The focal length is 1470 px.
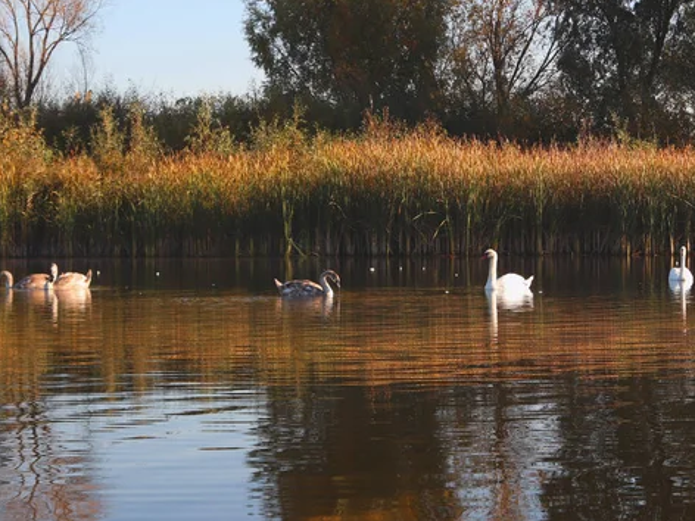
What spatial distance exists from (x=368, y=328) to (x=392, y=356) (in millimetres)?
2454

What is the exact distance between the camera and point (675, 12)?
171 feet

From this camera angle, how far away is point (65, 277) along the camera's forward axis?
19.3 meters

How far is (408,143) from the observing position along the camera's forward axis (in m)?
29.2

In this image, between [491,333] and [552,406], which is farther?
[491,333]

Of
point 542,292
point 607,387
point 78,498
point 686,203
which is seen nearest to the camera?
point 78,498

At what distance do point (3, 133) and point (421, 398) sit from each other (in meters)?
25.9

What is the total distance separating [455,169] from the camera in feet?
91.6

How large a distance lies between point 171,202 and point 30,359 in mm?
17670

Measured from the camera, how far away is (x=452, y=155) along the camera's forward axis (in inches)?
1119

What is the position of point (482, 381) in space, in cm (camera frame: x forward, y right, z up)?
(949, 87, -78)

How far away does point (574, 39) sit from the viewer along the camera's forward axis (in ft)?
171

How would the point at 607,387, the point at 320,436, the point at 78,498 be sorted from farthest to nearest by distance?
1. the point at 607,387
2. the point at 320,436
3. the point at 78,498

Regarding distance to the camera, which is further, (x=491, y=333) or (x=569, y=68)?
(x=569, y=68)

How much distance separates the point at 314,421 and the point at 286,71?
51114mm

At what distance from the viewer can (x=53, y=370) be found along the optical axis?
10.6 meters

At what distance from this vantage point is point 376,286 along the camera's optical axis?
19667 millimetres

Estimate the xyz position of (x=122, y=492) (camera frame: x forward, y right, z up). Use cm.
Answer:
(632, -96, -100)

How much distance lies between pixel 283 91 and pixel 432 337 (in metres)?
44.2

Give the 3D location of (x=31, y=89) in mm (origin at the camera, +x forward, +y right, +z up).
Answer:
(58377, -12497, 6788)

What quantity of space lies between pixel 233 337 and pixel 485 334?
87.0 inches

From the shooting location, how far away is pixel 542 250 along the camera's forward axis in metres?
27.7

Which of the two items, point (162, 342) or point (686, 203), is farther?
point (686, 203)
